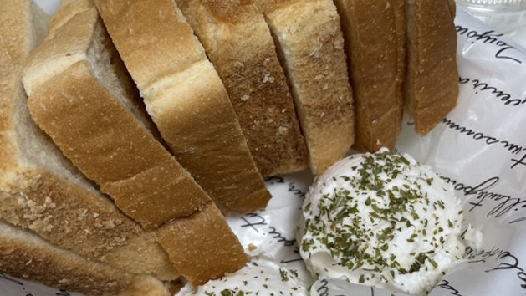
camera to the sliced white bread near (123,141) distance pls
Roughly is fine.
29 centimeters
